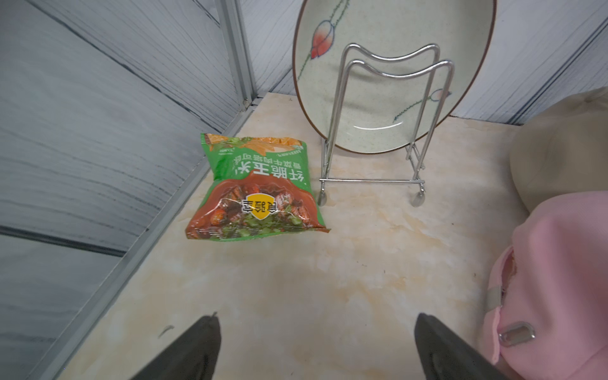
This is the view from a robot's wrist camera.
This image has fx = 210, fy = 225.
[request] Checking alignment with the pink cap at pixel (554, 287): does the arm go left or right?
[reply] right
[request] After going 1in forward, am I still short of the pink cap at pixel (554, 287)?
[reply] yes
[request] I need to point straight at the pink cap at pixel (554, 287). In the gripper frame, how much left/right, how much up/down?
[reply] right 6.6in and down 1.1in
